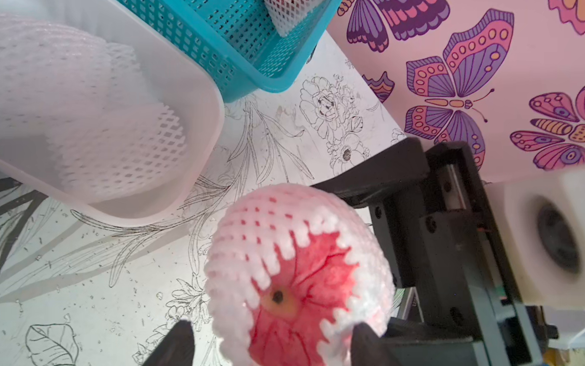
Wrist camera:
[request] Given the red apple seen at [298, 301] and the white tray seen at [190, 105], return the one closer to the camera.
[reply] The red apple.
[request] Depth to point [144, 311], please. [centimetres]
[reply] 24.9 centimetres.
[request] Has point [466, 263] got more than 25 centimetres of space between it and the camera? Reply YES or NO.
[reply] NO.
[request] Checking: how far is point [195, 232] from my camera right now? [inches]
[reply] 11.6 inches.
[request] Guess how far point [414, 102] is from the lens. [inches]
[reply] 23.6 inches.
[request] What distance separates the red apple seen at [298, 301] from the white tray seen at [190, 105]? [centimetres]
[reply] 24.3 centimetres.
